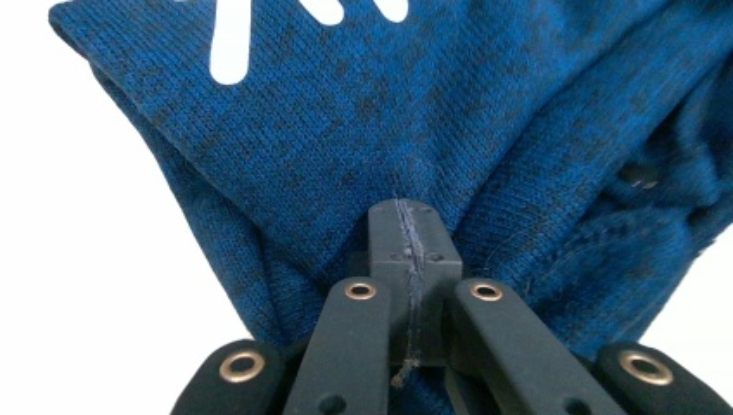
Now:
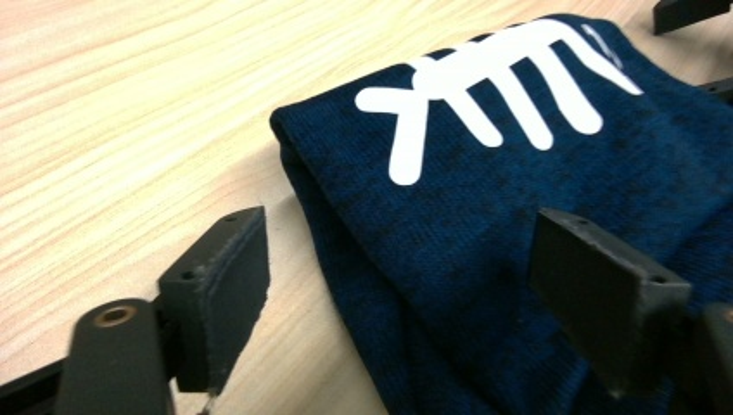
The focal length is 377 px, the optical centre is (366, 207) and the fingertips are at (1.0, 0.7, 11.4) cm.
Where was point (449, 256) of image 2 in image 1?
[286, 162]
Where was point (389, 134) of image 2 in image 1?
[208, 23]
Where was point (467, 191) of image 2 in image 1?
[304, 83]
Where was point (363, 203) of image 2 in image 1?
[181, 112]
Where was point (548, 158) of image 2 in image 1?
[402, 31]
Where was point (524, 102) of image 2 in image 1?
out of view
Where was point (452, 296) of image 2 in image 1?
[294, 208]
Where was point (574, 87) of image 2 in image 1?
out of view
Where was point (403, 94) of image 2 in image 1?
out of view
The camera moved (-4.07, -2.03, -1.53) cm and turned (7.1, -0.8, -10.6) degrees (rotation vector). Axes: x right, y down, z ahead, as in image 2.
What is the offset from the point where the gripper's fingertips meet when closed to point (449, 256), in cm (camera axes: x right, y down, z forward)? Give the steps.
Match in image 1: (286, 162)
Lens distortion: small
Without the rotation = (286, 162) rotated by (-7.1, 0.8, 10.6) degrees = (297, 195)
Parallax in x = 297 - 449 = -152 px
Pixels from centre = 297 - 366 = -69 px
Depth = (focal length * move right - pixels from centre * move ahead) / parallax = (377 * (-4.07) - (-69) * (-1.53)) / (-152) = (-1534.39 - 105.57) / (-152) = -1639.96 / (-152) = 10.8 cm
Right of the camera = (x - centre x) * depth / focal length = (449 - 366) * 10.8 / 377 = 2.4 cm
Down from the camera = (y - centre y) * depth / focal length = (256 - 207) * 10.8 / 377 = 1.4 cm
From the fingertips = (right, down, depth) - fingertips = (2.4, 1.4, 10.8) - (1.0, 0.7, 11.4) = (1.4, 0.7, -0.6) cm
Is that point where the fingertips would close? yes
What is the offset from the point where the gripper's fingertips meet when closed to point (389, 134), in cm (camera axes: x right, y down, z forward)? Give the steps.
Match in image 1: (208, 23)
Lens distortion: small
Without the rotation = (208, 23) rotated by (-7.1, 0.8, 10.6) degrees = (253, 55)
Parallax in x = 253 - 389 = -136 px
Pixels from centre = 253 - 366 = -113 px
Depth = (focal length * move right - pixels from centre * move ahead) / parallax = (377 * (-4.07) - (-113) * (-1.53)) / (-136) = (-1534.39 - 172.89) / (-136) = -1707.28 / (-136) = 12.6 cm
Right of the camera = (x - centre x) * depth / focal length = (389 - 366) * 12.6 / 377 = 0.8 cm
Down from the camera = (y - centre y) * depth / focal length = (134 - 207) * 12.6 / 377 = -2.4 cm
From the fingertips = (right, down, depth) - fingertips = (0.8, -2.4, 12.6) - (1.0, 0.7, 11.4) = (-0.2, -3.1, 1.2) cm
Is that point where the fingertips would close? no
